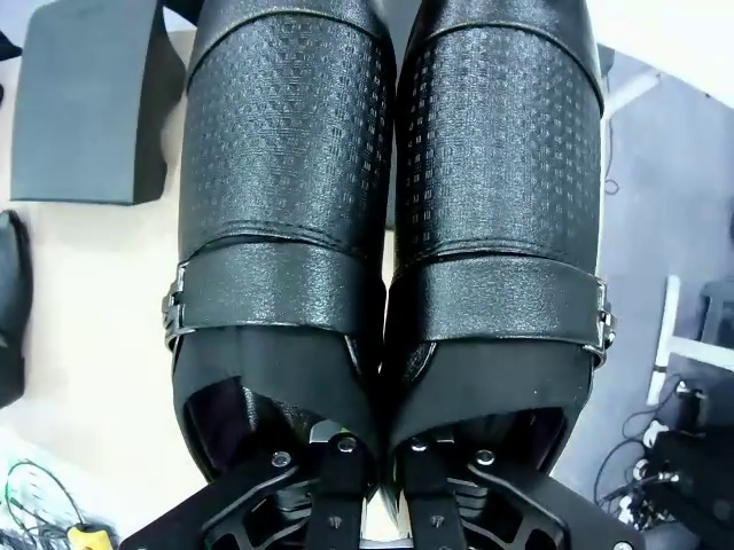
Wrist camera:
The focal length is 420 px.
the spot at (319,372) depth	10 cm.
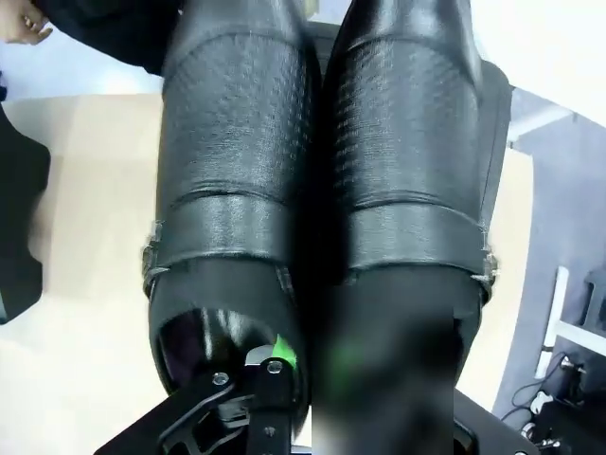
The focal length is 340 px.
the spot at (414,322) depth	10 cm.
